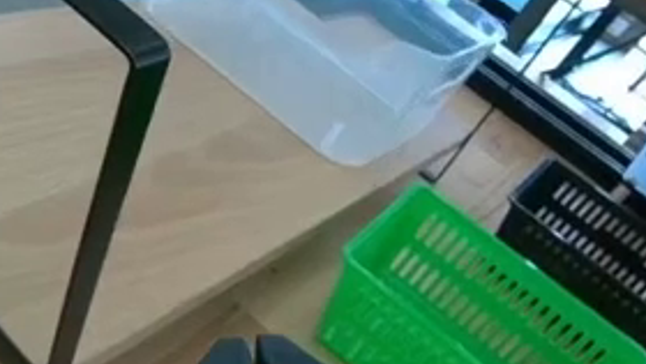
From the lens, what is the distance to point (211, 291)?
12.23 inches

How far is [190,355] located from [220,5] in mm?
221

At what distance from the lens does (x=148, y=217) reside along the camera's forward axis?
1.055 feet

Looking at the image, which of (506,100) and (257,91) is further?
(506,100)

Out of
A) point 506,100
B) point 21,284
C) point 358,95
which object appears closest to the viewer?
point 21,284

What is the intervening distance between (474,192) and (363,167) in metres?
0.179

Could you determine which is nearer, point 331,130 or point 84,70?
point 84,70

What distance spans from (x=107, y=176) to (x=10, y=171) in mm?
155

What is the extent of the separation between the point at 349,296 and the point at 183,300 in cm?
9.7

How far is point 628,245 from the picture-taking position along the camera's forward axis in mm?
579

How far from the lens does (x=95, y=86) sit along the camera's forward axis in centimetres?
37.8

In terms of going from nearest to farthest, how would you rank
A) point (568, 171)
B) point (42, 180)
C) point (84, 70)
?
point (42, 180) → point (84, 70) → point (568, 171)

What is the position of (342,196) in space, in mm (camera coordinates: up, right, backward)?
(-9, 9, -423)

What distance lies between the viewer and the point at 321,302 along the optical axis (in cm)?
40.8

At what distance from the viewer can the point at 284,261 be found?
41.9cm

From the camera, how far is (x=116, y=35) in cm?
14.6

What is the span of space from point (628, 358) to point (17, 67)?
34.6cm

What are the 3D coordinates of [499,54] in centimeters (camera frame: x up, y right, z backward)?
(13.4, 18.1, -85.6)

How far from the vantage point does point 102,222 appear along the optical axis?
6.99 inches

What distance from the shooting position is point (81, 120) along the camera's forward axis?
0.350m

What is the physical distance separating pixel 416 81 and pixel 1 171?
223 mm

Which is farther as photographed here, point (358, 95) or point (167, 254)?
point (358, 95)

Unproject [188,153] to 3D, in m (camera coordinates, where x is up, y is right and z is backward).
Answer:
(0.015, -0.069, -0.376)
